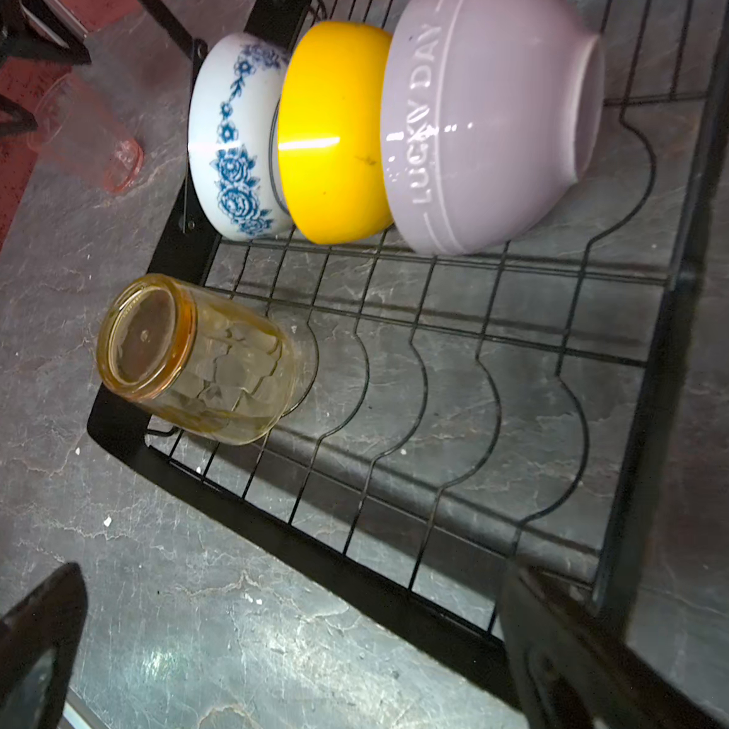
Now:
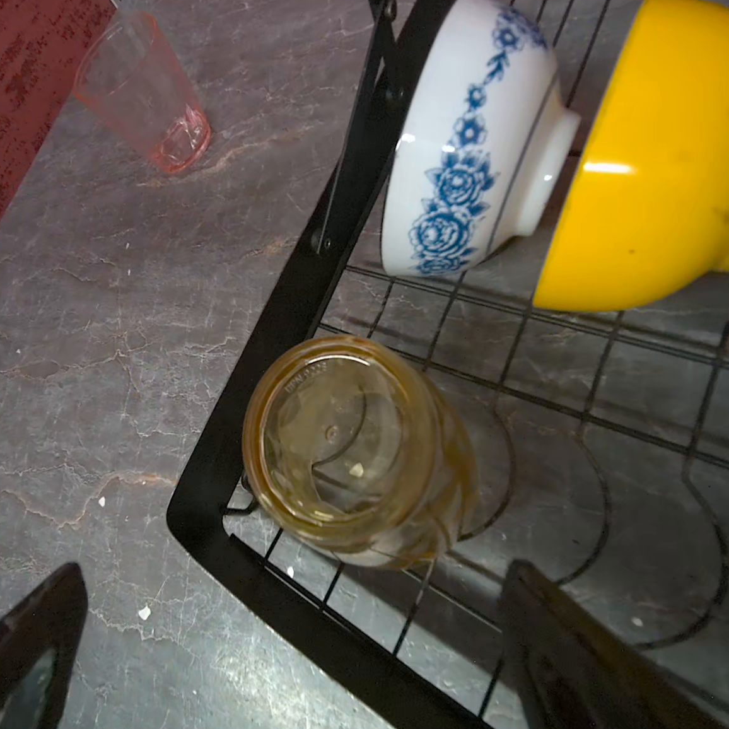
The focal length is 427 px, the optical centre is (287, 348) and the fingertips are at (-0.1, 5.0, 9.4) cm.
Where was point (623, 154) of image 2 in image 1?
[297, 133]
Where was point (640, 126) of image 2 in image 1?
[300, 114]
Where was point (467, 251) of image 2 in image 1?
[263, 212]
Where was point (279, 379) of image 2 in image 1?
[120, 311]
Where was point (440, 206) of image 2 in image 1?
[227, 184]
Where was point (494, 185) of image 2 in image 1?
[255, 164]
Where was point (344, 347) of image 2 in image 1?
[151, 284]
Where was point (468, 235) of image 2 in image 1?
[255, 201]
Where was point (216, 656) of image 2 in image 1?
[153, 539]
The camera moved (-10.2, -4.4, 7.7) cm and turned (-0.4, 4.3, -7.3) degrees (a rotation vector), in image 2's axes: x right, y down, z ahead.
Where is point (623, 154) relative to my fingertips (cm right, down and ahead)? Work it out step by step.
In image 1: (297, 133)
Lens distortion: small
With the camera's turn undone = (297, 133) rotated by (0.4, -4.3, 7.3) degrees = (293, 131)
Parallax in x = 293 - 623 = -330 px
Pixels from centre = 293 - 287 = 6 px
Depth = (focal length * move right - pixels from centre * move ahead) / parallax = (427 * (-10.2) - 6 * 7.7) / (-330) = (-4355.4 - 46.2) / (-330) = -4401.6 / (-330) = 13.3 cm
Right of the camera: about 10.5 cm
Down from the camera: about -5.7 cm
Offset = (right, down, depth) - fingertips = (10.5, -5.7, 13.3) - (-0.1, 5.0, 9.4) = (10.6, -10.7, 3.9) cm
Between the fingers? no
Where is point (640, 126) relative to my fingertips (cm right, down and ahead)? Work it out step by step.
In image 1: (300, 114)
Lens distortion: small
With the camera's turn undone = (300, 114) rotated by (0.4, -4.3, 7.3) degrees = (298, 112)
Parallax in x = 298 - 640 = -342 px
Pixels from centre = 298 - 287 = 11 px
Depth = (focal length * move right - pixels from centre * move ahead) / parallax = (427 * (-10.2) - 11 * 7.7) / (-342) = (-4355.4 - 84.7) / (-342) = -4440.1 / (-342) = 13.0 cm
Right of the camera: about 10.8 cm
Down from the camera: about -6.3 cm
Offset = (right, down, depth) - fingertips = (10.8, -6.3, 13.0) - (-0.1, 5.0, 9.4) = (10.9, -11.3, 3.6) cm
Between the fingers? no
